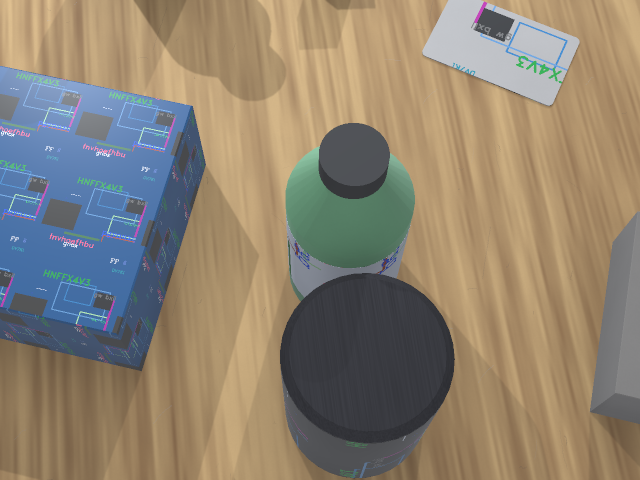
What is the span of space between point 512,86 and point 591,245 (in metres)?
0.111

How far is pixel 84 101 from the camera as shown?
0.480 meters

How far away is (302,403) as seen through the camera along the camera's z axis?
38.1cm

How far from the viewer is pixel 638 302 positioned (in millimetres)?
467

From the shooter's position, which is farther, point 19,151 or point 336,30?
point 336,30

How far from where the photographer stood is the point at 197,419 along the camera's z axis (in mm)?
486

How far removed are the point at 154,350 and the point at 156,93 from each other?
0.528 feet

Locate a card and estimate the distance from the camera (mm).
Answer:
(502, 48), 575 mm

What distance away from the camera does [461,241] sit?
526 mm

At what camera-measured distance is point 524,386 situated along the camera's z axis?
495 mm

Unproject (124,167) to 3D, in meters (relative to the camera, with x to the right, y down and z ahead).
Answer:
(-0.098, -0.036, 0.465)

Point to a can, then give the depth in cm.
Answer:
(364,372), 38.4 cm

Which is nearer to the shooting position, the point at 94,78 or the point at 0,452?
the point at 0,452

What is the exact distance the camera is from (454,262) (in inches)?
20.53

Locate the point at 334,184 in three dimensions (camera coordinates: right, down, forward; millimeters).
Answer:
(6, -23, 388)

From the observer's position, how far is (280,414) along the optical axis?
48.8cm

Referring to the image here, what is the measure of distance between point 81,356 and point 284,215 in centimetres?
13.7

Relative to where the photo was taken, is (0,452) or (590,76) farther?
(590,76)

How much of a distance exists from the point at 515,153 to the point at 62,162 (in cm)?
25.9
